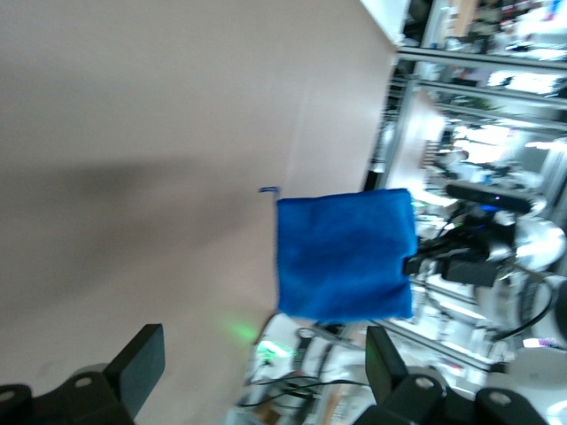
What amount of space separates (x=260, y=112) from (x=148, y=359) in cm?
59.9

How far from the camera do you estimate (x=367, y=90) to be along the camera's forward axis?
121.5cm

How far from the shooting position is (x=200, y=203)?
1.962 ft

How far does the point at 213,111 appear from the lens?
1.822 feet

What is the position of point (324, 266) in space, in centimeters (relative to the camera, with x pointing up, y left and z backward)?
(-6.1, -4.6, -41.2)

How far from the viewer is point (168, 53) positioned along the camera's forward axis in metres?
0.449

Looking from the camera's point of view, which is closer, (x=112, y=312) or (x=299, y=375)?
(x=112, y=312)

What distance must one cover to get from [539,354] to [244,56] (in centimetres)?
64.6

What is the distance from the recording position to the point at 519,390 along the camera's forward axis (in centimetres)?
47.8

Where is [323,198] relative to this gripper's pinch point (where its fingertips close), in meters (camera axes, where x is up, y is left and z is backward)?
(0.084, -0.056, -0.256)

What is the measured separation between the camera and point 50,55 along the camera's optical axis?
0.332 metres

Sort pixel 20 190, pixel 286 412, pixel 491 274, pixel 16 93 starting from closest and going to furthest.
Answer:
pixel 16 93, pixel 20 190, pixel 491 274, pixel 286 412

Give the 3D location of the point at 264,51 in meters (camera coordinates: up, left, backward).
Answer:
(0.302, 0.040, -0.627)

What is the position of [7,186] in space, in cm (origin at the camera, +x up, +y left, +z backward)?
(2.9, 27.2, -33.3)

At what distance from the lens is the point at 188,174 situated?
1.803 feet

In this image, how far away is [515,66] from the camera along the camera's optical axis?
1126 mm

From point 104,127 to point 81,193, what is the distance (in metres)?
0.083

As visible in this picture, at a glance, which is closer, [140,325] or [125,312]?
[125,312]

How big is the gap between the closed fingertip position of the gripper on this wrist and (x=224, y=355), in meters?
0.761

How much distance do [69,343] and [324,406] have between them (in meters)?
0.671

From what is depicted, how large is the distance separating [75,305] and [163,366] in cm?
36.5

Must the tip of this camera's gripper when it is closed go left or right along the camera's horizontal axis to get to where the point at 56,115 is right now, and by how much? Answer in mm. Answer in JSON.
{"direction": "left", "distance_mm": 228}

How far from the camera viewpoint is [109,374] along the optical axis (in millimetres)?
116

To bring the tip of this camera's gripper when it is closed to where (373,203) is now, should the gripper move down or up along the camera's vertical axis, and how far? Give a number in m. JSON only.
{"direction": "up", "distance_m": 0.078}

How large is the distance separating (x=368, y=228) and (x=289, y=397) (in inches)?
28.88

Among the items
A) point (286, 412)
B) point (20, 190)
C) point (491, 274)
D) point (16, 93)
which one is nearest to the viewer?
point (16, 93)
